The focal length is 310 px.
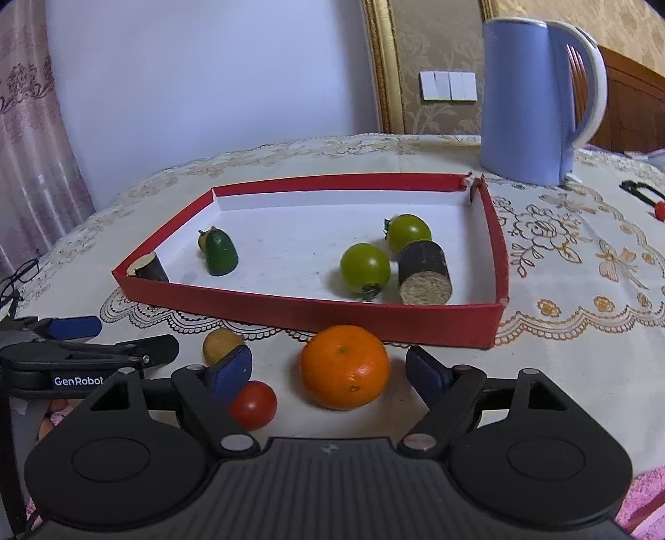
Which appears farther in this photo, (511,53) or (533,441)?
(511,53)

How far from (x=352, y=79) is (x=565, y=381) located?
94.0 cm

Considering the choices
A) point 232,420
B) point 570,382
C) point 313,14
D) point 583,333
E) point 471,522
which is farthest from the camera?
point 313,14

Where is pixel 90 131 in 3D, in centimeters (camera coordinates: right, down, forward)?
(-95.7, -58.6, 86.1)

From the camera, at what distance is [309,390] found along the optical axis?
0.466 feet

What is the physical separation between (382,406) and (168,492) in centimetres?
12.1

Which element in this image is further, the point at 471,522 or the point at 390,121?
the point at 390,121

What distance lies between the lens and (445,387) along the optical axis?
0.094 meters

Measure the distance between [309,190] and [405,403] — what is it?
252mm

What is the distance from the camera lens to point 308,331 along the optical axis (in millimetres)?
190

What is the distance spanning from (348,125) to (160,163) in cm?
68.5

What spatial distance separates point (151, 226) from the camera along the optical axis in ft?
1.315

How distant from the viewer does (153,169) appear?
38.31 inches

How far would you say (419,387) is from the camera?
116 millimetres

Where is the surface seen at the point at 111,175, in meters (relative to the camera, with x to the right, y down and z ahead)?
(-0.883, -0.414, 0.976)

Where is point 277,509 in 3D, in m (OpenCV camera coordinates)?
(-0.008, 0.037, 0.039)

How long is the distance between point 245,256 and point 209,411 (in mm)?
221

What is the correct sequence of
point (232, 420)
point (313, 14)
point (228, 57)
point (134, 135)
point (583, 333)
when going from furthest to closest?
1. point (134, 135)
2. point (228, 57)
3. point (313, 14)
4. point (583, 333)
5. point (232, 420)

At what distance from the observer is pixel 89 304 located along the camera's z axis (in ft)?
0.861

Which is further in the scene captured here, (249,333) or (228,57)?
(228,57)

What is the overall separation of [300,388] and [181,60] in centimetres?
108.7

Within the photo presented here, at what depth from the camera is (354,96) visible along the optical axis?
2.731ft

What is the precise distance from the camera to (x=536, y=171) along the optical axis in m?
0.320
